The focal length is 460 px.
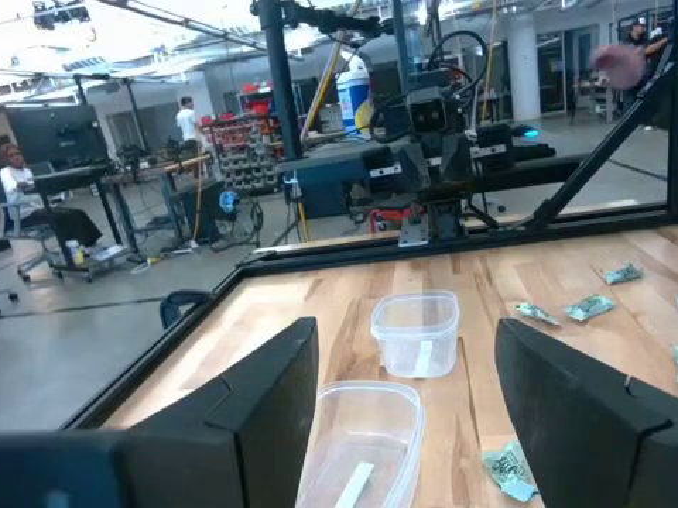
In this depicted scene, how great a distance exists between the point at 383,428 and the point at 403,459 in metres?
0.034

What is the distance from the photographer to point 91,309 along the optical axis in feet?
9.738

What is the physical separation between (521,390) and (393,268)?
1.670 ft

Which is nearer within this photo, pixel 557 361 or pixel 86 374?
pixel 557 361

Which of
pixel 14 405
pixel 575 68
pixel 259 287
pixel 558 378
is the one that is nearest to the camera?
pixel 558 378

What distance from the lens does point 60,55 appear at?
12.545 feet

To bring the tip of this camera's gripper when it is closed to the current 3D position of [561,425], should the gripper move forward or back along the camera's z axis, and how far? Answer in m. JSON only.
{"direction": "back", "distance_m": 0.034}

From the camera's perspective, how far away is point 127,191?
3947 mm

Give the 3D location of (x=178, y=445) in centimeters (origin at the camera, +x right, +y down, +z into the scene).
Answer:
(-1.5, 1.8, 4.4)

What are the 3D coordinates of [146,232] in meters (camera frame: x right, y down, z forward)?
(-1.514, -0.172, 3.709)

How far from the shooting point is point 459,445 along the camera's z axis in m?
0.296

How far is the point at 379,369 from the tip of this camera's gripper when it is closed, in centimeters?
30.1

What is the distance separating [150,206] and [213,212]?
64.7cm

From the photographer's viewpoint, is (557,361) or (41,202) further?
(41,202)

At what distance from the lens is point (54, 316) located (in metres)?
2.975

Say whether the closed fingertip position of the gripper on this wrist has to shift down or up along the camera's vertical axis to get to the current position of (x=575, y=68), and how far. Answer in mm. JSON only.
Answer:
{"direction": "up", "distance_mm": 1365}

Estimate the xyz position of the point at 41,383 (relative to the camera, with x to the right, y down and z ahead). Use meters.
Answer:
(-1.388, 0.606, 2.210)

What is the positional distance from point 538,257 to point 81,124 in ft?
12.365

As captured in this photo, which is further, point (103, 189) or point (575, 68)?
point (103, 189)

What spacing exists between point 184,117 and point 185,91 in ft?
1.213

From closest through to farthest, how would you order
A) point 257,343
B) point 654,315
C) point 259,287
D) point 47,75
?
1. point 654,315
2. point 257,343
3. point 259,287
4. point 47,75

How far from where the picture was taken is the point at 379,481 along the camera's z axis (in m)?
0.283

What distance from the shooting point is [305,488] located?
0.293 m

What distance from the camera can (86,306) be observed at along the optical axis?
3.012 m

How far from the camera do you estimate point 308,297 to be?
56.7cm

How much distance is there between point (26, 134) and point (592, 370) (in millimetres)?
3981

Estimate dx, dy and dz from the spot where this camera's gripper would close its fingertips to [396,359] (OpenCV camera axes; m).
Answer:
(0.034, 0.072, 0.290)
